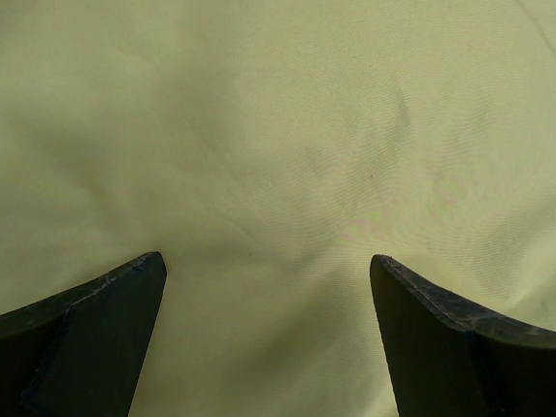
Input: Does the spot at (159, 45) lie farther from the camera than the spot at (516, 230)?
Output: No
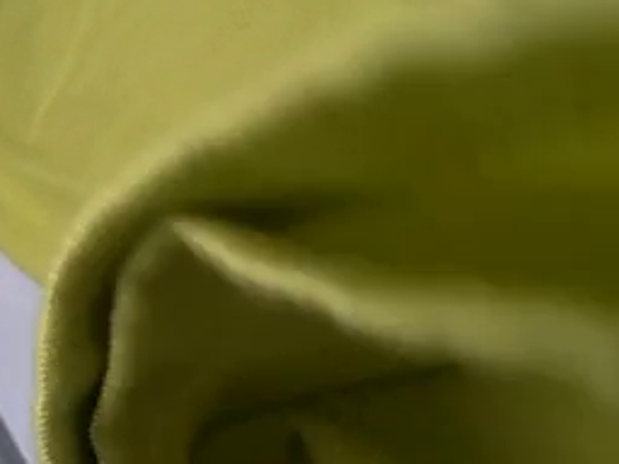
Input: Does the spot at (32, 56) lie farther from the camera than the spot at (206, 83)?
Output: Yes
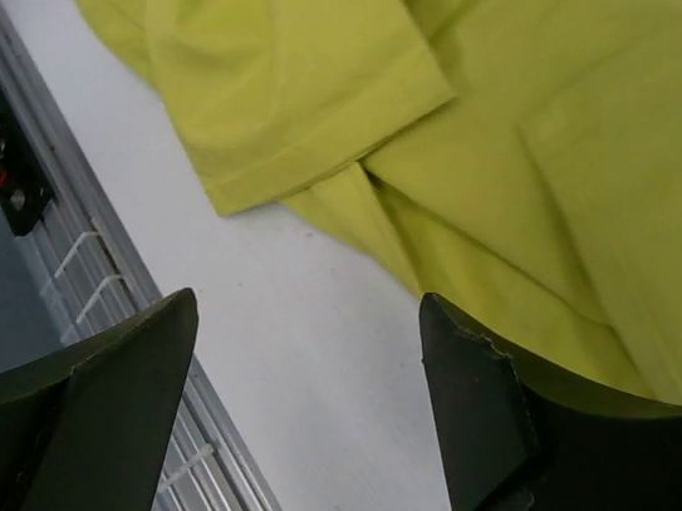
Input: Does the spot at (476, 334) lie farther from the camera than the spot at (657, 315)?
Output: No
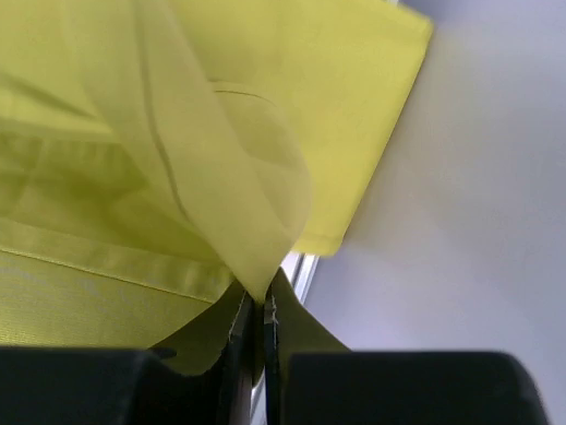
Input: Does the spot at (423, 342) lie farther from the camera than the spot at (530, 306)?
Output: Yes
